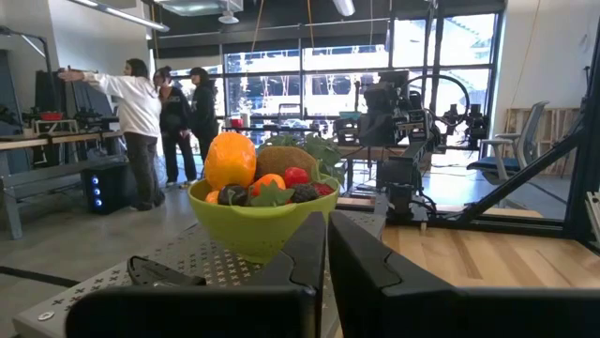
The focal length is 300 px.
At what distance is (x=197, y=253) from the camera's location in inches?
12.59

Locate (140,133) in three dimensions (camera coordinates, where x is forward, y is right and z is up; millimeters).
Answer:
(2959, -1588, 373)

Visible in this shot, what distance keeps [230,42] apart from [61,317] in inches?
198.74

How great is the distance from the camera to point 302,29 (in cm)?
440.3

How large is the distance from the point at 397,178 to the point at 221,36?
15.637ft

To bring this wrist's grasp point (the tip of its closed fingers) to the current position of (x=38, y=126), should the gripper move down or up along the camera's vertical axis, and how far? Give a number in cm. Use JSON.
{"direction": "up", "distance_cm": 48.1}

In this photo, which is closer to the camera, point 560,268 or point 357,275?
point 357,275

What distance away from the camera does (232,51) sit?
15.456ft

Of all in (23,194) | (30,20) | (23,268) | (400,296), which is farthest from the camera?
(30,20)

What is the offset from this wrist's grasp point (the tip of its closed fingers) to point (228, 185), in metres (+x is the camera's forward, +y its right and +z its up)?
(0.156, -0.075, 0.007)

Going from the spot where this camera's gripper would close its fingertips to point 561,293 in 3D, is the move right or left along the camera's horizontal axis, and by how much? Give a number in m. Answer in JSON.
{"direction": "right", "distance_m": 0.020}

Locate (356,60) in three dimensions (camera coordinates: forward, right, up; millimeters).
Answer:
(4298, 776, 1578)

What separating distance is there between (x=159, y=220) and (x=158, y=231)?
0.971ft

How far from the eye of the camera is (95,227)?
2898mm

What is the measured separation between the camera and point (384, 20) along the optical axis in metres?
4.114

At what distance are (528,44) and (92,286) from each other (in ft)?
15.563

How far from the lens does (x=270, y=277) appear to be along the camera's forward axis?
61mm

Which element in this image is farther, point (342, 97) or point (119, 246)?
point (342, 97)

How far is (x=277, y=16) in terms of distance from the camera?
4450 mm

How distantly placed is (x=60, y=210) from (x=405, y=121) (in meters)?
4.011

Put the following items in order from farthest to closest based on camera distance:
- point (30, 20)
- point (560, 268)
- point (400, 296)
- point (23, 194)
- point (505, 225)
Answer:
1. point (30, 20)
2. point (23, 194)
3. point (505, 225)
4. point (560, 268)
5. point (400, 296)

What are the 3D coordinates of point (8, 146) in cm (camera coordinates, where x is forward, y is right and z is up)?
(255.4, -249.3, 21.2)

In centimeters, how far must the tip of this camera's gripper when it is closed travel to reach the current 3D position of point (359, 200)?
79.7

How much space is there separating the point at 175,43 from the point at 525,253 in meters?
5.503

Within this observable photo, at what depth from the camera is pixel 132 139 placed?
298.7 centimetres

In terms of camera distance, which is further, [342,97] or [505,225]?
[342,97]

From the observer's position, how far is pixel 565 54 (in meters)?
3.544
